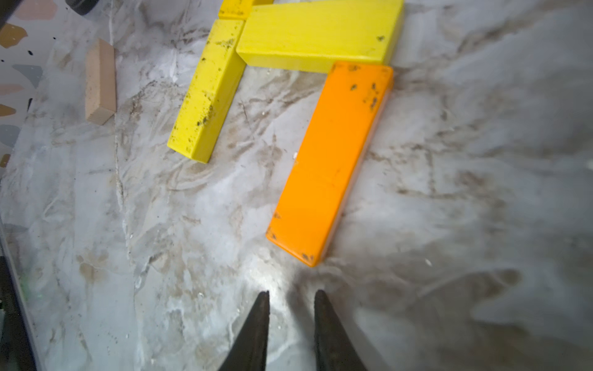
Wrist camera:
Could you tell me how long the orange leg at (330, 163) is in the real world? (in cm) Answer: 8.5
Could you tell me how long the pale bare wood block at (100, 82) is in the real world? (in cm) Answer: 9.2
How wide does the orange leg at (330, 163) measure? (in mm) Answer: 29
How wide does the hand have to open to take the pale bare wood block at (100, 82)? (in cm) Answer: 3.1
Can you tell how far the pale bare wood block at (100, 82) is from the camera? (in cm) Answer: 21.2
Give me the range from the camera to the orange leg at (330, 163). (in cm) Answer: 9.2
